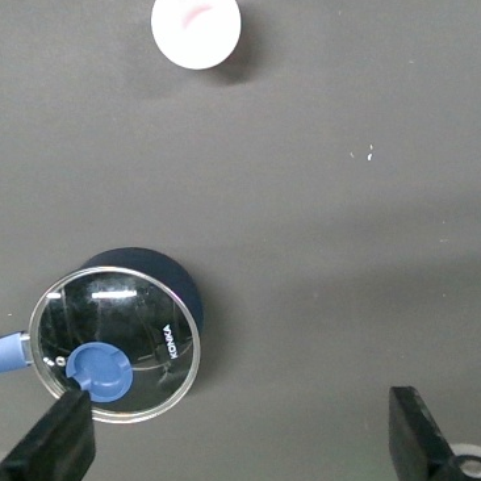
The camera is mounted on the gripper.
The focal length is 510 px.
How far forward along the gripper's axis does the blue handle sit relative to the gripper's fingertips? Use centimetres. Just the number.
34.5
I need to line up with the blue handle. How far sideways? Use centimetres.
left 27.1
